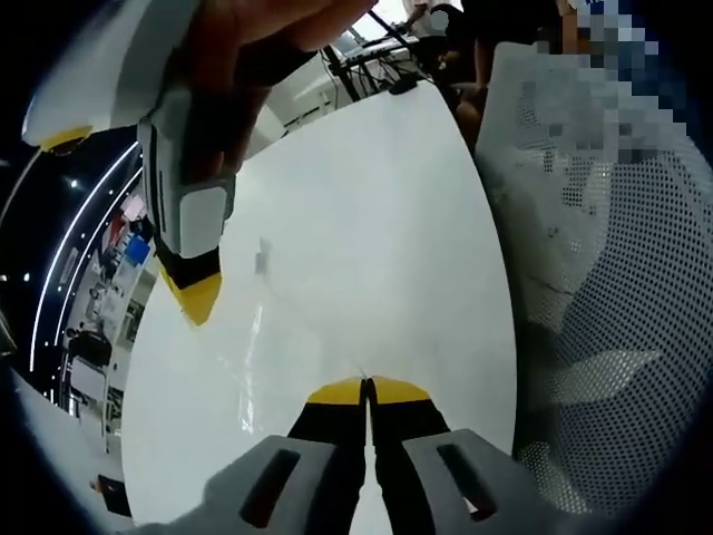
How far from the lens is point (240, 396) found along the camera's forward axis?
244 mm

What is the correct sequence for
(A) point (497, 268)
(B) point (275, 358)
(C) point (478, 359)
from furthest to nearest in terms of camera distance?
(B) point (275, 358), (A) point (497, 268), (C) point (478, 359)

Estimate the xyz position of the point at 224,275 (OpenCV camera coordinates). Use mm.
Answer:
(-280, 9, 420)

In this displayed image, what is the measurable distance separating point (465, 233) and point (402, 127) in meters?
0.314

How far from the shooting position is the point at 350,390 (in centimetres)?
9.5

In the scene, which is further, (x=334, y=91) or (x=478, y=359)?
(x=334, y=91)

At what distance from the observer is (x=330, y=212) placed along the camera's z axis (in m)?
0.352

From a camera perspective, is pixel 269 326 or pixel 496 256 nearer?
pixel 496 256

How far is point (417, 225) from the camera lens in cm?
26.0

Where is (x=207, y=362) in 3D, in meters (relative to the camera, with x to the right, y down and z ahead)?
(-0.258, 0.152, 0.309)

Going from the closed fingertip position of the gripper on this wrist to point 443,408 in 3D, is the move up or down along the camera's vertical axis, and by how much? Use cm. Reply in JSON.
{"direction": "down", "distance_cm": 5.5}

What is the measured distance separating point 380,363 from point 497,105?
0.296 meters

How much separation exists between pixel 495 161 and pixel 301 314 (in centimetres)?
29.5

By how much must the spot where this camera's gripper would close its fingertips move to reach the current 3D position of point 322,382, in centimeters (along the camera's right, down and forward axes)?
(-3.7, 5.8, 8.6)

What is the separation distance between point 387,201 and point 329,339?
0.624ft

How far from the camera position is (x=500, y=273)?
0.186 meters

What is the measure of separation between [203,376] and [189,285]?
31.9cm

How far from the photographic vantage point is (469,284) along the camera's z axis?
0.643ft

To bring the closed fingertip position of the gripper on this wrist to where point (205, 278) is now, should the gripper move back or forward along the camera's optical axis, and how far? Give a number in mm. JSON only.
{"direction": "back", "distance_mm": 24}

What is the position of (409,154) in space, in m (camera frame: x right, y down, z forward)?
(0.075, -0.189, 0.344)

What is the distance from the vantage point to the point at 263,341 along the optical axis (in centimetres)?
27.4

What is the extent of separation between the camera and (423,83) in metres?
0.548

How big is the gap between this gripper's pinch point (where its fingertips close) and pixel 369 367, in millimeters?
83

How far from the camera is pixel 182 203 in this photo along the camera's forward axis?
0.063m

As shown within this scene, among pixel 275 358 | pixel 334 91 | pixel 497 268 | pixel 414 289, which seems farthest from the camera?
pixel 334 91

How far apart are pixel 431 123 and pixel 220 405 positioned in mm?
595

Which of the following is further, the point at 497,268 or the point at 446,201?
the point at 446,201
